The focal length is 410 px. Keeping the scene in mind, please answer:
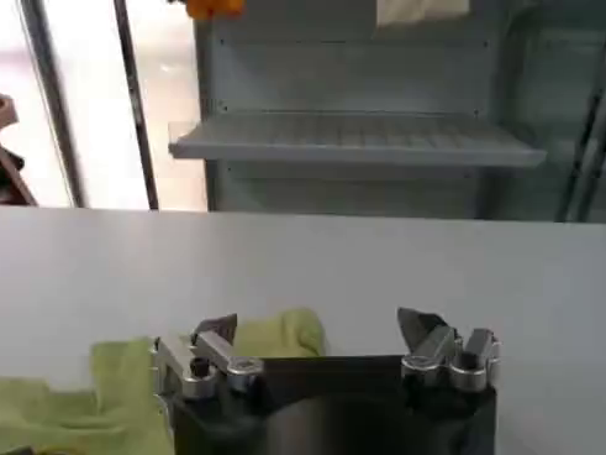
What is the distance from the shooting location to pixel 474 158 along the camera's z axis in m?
0.951

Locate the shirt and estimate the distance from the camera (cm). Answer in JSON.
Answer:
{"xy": [275, 334], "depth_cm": 28.4}

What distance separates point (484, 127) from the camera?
1143mm

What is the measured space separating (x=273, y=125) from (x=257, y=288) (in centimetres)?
89.6

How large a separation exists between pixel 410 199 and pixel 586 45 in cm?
65.5

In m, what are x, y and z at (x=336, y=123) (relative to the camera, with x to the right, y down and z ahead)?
(0.096, -0.299, 1.182)

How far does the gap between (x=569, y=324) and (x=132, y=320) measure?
319 mm

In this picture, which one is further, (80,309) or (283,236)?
(283,236)

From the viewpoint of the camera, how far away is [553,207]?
0.929 m

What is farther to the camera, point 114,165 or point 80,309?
point 114,165

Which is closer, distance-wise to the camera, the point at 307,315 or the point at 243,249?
the point at 307,315

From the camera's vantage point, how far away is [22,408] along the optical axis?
22.9cm

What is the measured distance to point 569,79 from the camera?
88.5 cm

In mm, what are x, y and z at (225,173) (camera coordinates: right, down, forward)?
(-266, -183, 1414)

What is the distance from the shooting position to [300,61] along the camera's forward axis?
126.1cm

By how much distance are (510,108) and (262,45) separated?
30.00 inches

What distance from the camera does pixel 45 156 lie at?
1.768 metres

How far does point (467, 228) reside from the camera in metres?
0.440
